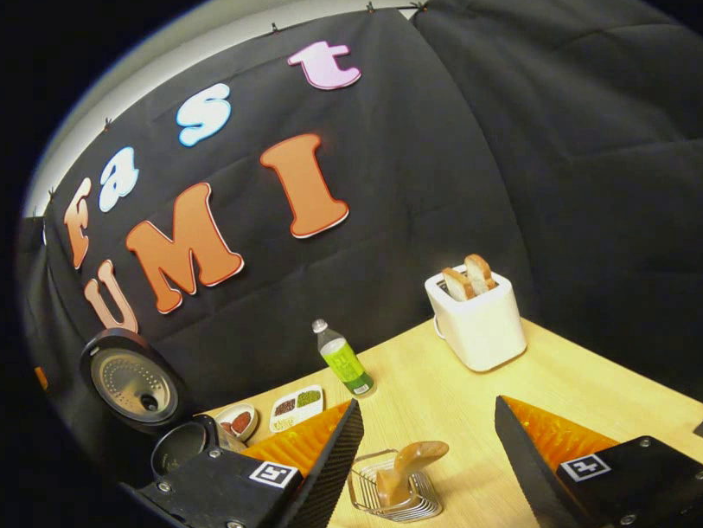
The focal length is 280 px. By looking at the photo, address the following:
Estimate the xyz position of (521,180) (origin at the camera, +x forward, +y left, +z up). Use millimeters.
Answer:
(648, -466, 284)

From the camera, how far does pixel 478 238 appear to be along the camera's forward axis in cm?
74.6

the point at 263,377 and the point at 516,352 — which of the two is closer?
the point at 516,352

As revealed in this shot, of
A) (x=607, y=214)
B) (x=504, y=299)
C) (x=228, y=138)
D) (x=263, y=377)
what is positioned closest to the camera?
(x=504, y=299)

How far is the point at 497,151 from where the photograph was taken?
0.69 metres

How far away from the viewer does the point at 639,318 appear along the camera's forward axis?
0.39 meters

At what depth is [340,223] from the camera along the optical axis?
0.73 meters

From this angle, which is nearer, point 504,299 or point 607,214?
point 504,299

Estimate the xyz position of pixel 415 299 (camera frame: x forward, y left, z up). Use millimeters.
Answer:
(768, -181, -114)

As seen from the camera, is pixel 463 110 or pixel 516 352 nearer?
pixel 516 352

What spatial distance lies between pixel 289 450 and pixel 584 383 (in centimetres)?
40.1

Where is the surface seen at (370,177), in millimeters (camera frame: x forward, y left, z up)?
(717, -42, 263)

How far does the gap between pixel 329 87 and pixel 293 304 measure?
723 mm

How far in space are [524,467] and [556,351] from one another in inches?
15.86

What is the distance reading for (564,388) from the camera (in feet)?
0.89

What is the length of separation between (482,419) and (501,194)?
711mm

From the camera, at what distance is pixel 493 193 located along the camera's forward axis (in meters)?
0.73

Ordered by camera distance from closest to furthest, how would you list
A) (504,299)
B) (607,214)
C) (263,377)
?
(504,299) < (607,214) < (263,377)

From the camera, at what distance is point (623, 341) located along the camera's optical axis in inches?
17.79

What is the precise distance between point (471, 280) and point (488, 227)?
0.39 metres

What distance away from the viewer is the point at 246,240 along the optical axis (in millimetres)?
727

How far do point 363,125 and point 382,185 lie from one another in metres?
0.21

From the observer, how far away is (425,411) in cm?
39.3
